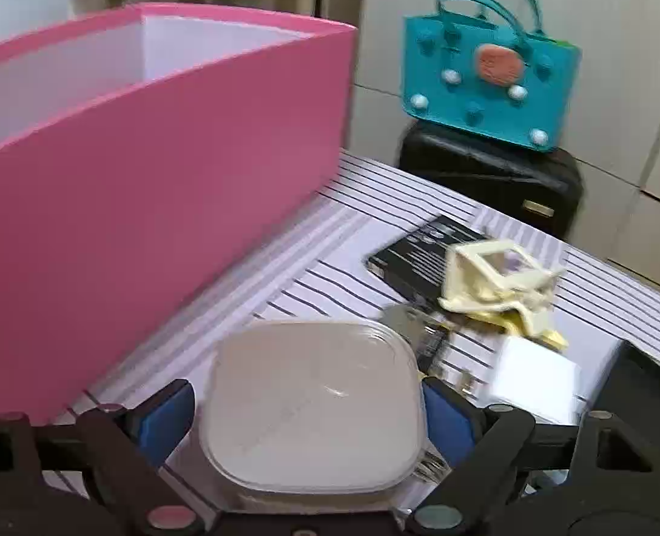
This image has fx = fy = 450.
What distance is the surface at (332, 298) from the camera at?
9.1 in.
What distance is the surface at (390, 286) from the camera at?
9.6 in.
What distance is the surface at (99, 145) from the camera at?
5.2 in.
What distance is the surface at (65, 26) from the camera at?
10.5 in.
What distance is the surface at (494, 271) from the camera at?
8.0 in.
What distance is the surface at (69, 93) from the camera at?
11.6 in.
